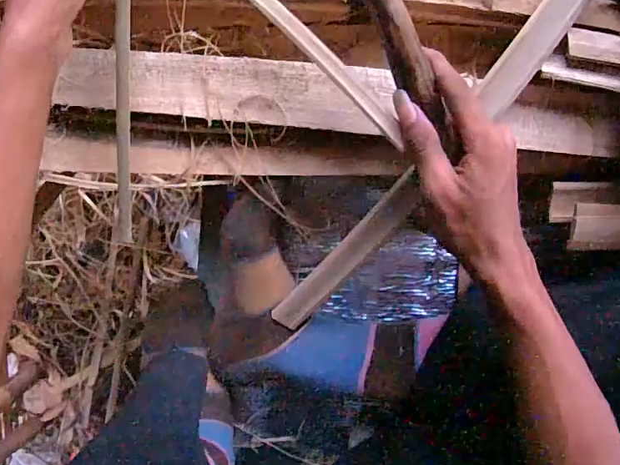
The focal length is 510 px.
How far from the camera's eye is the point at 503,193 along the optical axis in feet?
1.008

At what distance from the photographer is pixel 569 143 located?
0.367 meters

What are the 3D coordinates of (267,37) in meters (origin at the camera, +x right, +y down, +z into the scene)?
(-0.030, -0.155, 0.389)

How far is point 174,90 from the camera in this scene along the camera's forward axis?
1.228 ft

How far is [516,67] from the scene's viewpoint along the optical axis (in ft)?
1.113

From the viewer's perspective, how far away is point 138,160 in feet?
1.361

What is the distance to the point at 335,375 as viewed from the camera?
494 millimetres

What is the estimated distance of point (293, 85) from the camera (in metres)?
0.371

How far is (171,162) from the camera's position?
0.410m

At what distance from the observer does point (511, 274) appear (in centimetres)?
31.8

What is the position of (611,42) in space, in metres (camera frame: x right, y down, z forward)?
(0.240, -0.130, 0.324)
